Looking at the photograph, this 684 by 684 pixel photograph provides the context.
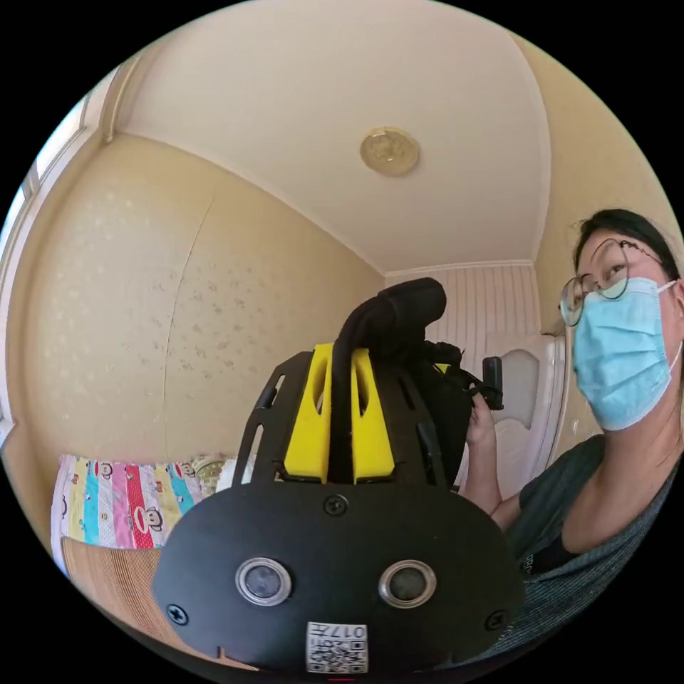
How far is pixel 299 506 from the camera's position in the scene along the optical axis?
4.6 cm

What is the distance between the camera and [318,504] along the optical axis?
47mm

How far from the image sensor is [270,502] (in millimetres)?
46

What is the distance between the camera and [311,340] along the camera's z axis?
2.020 metres

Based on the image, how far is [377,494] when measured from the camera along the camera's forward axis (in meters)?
0.050

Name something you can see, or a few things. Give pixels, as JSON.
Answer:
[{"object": "person", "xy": [605, 442]}]

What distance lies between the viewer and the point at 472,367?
1.998 meters
